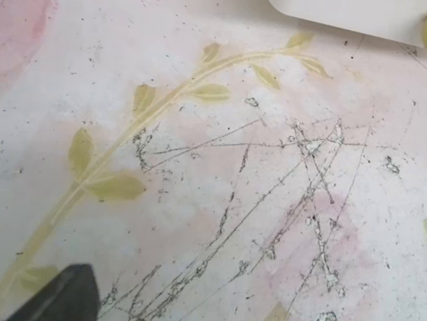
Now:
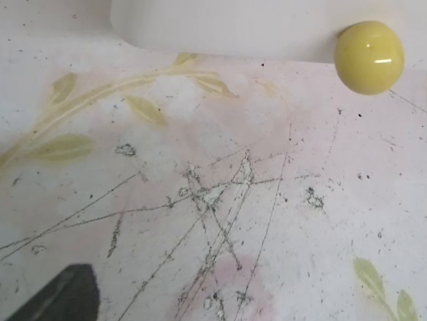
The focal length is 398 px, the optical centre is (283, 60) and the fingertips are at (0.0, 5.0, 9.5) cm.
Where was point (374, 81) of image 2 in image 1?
out of view
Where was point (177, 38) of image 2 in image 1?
[316, 8]
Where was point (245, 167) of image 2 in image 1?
[337, 130]
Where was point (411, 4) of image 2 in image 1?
out of view
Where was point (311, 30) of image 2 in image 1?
[407, 11]
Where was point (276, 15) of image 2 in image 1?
out of view
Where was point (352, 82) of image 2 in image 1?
out of view
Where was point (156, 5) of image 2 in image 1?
out of view
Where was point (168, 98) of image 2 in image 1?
[282, 71]
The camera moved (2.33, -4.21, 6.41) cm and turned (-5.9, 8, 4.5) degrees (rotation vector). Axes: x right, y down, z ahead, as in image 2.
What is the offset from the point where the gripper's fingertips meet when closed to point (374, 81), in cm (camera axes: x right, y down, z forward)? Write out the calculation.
In image 1: out of view, so can't triangulate
Depth ≈ 15.9 cm
Right of the camera = (x − centre x) × depth ÷ focal length = (374 − 283) × 15.9 ÷ 398 = 3.6 cm
Down from the camera = (y − centre y) × depth ÷ focal length = (81 − 60) × 15.9 ÷ 398 = 0.8 cm
Offset = (right, down, depth) − fingertips = (3.6, 0.8, 15.9) − (0.0, 5.0, 9.5) = (3.6, -4.2, 6.4) cm
Between the fingers? no
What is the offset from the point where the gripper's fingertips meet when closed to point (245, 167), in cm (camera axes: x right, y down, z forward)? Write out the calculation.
In image 1: (337, 130)
Lens distortion: small
With the camera's turn undone = (337, 130) rotated by (5.9, -8, -4.5) degrees = (284, 86)
Parallax in y = 86 − 167 = -81 px
Pixels from centre = 86 − 60 = 26 px
Depth = (focal length × move down − pixels from centre × move ahead) ÷ parallax = (398 × (-4.21) − 26 × 6.41) ÷ (-81) = (-1675.58 − 166.66) ÷ (-81) = -1842.24 ÷ (-81) = 22.7 cm
Right of the camera ≈ -2.2 cm
Down from the camera ≈ 5.7 cm
Offset = (right, down, depth) − fingertips = (-2.2, 5.7, 22.7) − (0.0, 5.0, 9.5) = (-2.2, 0.7, 13.2) cm
Between the fingers? no
